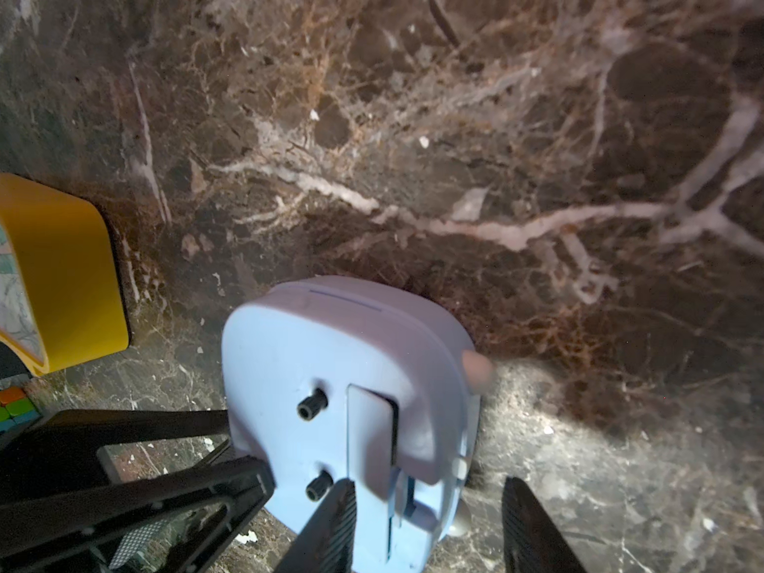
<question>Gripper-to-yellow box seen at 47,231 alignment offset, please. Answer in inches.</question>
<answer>left 8.4 inches, up 1.6 inches</answer>
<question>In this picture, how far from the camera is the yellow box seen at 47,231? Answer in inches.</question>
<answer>roughly 7.3 inches</answer>
